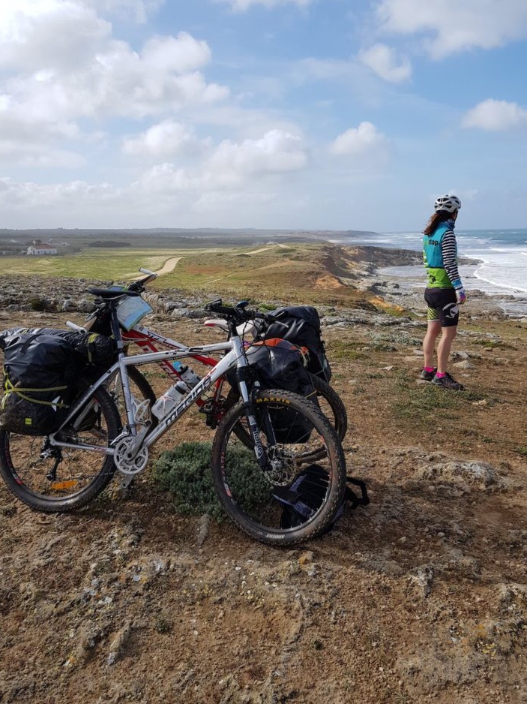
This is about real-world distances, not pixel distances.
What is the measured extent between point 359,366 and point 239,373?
620cm

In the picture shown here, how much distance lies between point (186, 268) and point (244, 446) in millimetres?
64422

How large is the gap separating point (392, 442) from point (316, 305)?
56.4 ft

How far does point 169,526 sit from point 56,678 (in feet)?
4.42

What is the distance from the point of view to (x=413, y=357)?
34.6 feet

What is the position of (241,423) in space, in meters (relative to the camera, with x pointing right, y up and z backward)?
(-0.18, -0.59, -4.02)

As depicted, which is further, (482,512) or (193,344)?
(193,344)

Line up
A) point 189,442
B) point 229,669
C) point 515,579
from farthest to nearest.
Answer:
point 189,442 → point 515,579 → point 229,669

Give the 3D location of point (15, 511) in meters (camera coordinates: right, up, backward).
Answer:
(-2.10, -1.35, -4.11)

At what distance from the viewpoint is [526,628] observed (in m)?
2.93

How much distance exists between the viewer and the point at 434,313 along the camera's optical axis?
7.92 m

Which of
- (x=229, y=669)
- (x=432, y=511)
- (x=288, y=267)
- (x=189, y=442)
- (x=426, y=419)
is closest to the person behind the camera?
(x=229, y=669)

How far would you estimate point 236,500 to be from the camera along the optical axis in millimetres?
3960

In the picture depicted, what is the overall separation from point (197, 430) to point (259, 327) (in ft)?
7.93

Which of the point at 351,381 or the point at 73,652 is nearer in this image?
the point at 73,652

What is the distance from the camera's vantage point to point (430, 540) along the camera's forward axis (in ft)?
12.4

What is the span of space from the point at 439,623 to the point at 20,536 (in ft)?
10.1

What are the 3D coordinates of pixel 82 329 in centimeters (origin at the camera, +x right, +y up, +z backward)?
(-154, 19, -415)

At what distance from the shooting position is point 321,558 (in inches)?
138

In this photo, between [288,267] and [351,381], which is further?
[288,267]

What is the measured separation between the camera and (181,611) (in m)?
3.10

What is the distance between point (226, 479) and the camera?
12.6 feet

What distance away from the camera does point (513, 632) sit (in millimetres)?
2893
